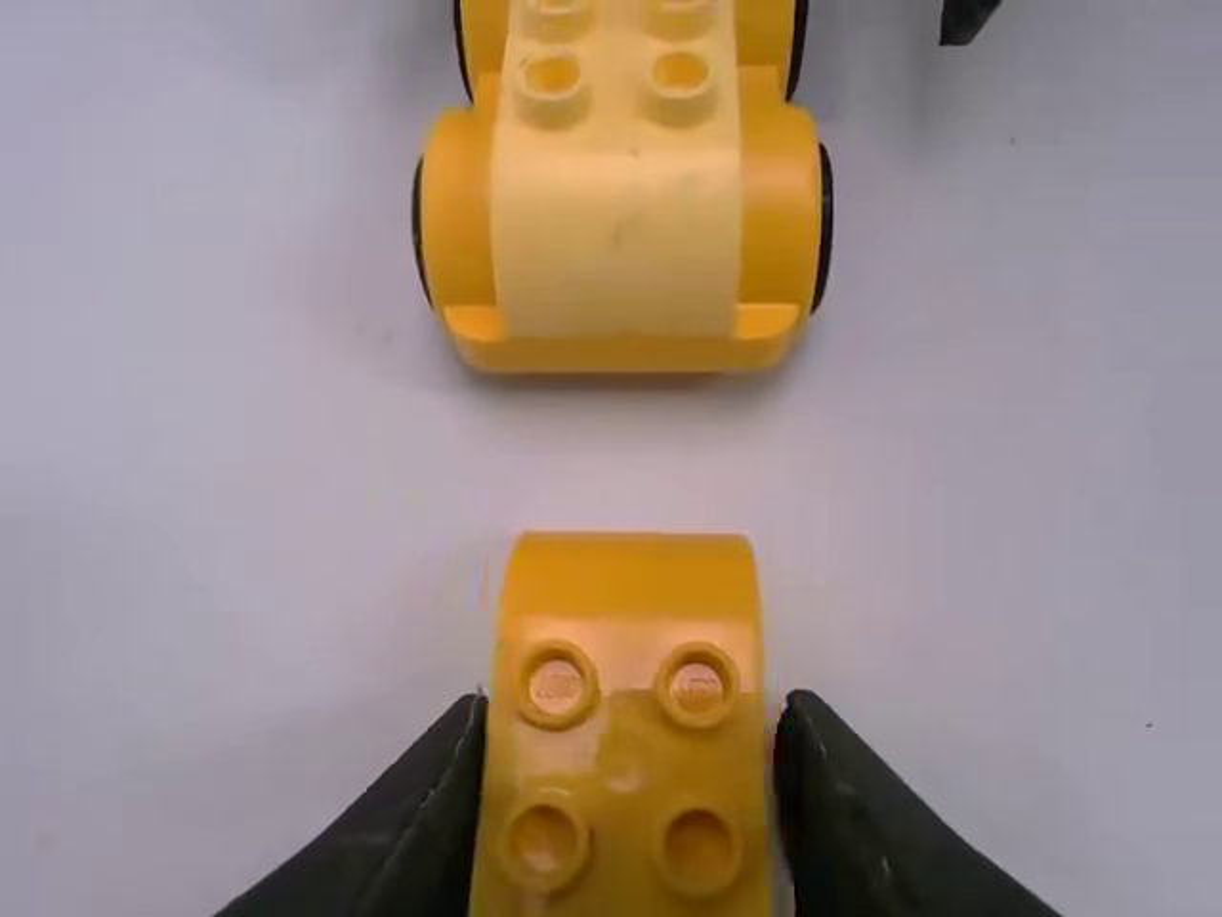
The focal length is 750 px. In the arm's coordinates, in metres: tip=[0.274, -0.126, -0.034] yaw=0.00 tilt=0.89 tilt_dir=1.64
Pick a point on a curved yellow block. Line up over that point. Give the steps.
Curved yellow block: pixel (631, 591)
Spot straight below the gripper: (631, 736)
Offset right in the picture ≈ 0.002 m
Offset up in the picture ≈ 0.015 m
Picture right, in the arm's axes = (cos(yaw), sin(yaw)) = (cos(0.00), sin(0.00)) = (1.000, 0.000)
Picture up, in the arm's axes = (-sin(yaw), cos(yaw)) = (0.000, 1.000)
Move = offset right × picture right + offset up × picture up = 0.002 × (1.000, 0.000) + 0.015 × (0.000, 1.000) = (0.002, 0.015) m
New position = tip + move = (0.274, -0.126) + (0.002, 0.015) = (0.276, -0.111) m
Distance to move = √(0.002² + 0.015²) = 0.015 m
Already lined up (within 0.02 m)? 0.015 < 0.02, so yes
